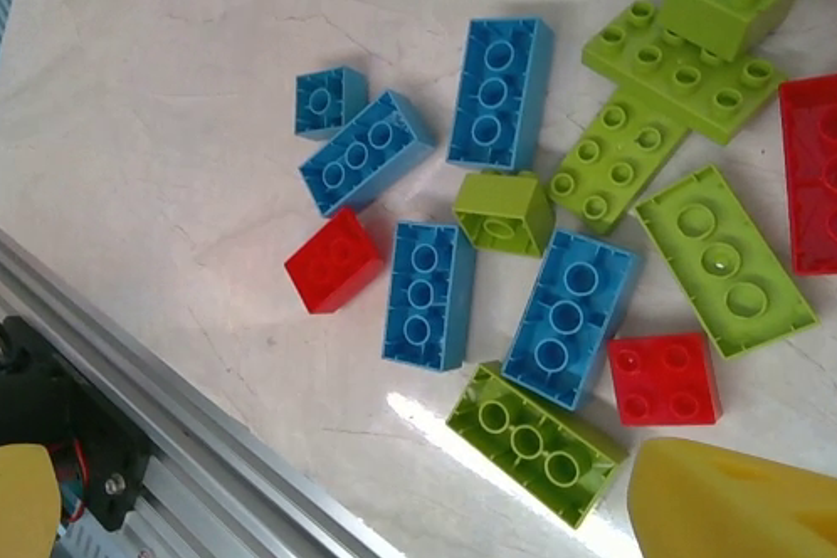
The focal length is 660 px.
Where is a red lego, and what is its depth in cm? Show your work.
Position in the image: (664, 377)
Endpoints: (661, 337), (668, 424)
Size in pixels = sqrt((668 - 661)^2 + (424 - 337)^2) = 87 px
True size ≈ 3.1 cm
Distance from the camera = focal length * true size / size in pixels = 660 * 3.1 / 87 = 23.5 cm
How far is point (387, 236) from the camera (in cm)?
33.1
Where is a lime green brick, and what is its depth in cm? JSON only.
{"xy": [552, 452], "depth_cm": 25.3}
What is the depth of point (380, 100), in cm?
31.4
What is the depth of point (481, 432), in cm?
27.6
